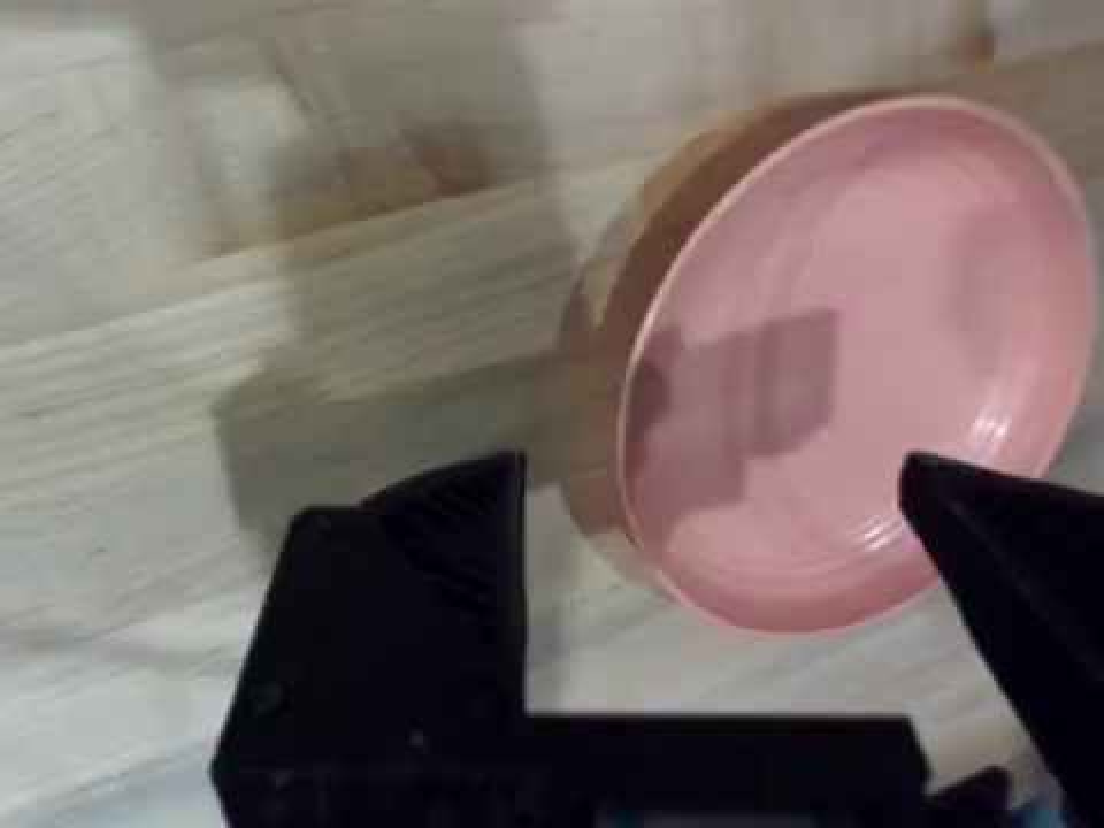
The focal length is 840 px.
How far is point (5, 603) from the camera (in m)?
0.22
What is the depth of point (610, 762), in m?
0.10
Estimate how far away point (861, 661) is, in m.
0.34
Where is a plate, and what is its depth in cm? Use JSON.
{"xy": [861, 346], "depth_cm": 28.2}
